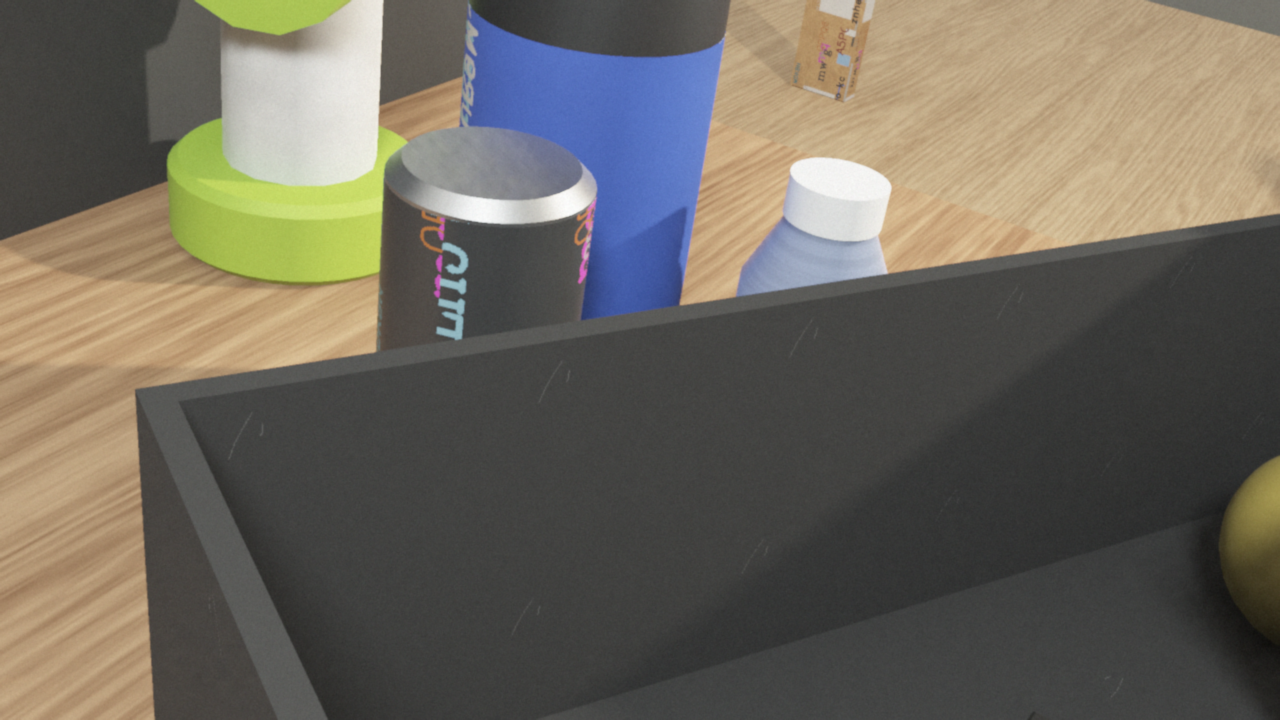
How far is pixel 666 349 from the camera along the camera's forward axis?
1.054 ft

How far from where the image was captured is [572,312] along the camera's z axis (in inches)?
14.01

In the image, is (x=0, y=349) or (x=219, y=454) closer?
(x=219, y=454)

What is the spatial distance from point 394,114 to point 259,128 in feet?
0.603

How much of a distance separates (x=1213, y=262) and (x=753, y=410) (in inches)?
6.36

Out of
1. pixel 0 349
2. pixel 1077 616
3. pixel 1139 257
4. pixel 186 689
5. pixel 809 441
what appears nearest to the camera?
pixel 186 689

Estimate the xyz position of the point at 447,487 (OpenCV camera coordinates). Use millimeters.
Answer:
(-43, 28, 310)

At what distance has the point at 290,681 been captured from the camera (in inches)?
8.17

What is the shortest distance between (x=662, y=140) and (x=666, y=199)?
0.020 metres

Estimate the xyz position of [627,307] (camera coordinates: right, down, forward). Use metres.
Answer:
(-0.004, -0.016, 0.424)

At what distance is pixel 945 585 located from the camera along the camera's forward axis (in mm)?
431

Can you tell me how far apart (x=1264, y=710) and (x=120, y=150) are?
0.478 metres

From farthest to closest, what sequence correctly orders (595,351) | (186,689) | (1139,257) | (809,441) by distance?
(1139,257) > (809,441) > (595,351) > (186,689)

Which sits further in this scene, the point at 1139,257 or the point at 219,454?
the point at 1139,257

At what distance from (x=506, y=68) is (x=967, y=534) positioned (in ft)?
0.636

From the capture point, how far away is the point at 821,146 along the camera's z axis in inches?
121.44

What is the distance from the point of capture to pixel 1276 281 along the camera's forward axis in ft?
1.428

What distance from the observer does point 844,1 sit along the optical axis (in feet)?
10.670

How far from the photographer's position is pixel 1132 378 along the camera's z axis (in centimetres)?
42.3

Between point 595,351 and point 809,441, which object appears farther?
point 809,441

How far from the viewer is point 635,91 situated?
0.385 m

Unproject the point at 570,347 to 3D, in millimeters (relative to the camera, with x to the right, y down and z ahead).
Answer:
(-15, -3, 307)

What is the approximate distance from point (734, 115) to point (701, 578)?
288.1cm
